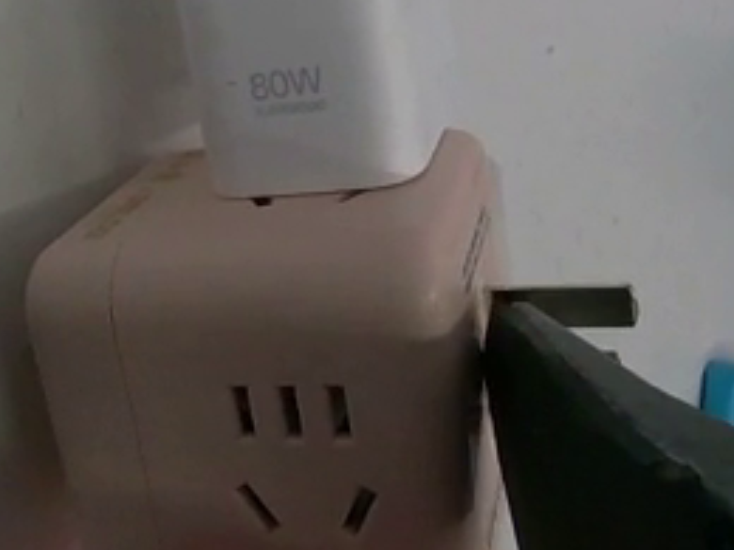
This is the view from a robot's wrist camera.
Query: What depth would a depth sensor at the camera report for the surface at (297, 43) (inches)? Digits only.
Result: 5.5
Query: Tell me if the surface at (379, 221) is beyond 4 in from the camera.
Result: yes
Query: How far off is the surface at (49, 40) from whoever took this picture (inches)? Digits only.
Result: 6.5
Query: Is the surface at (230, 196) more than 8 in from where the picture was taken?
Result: no
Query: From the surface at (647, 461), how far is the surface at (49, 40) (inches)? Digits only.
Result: 4.4
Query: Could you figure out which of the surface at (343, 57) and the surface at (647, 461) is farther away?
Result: surface at (343, 57)
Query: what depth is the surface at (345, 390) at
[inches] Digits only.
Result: 5.4
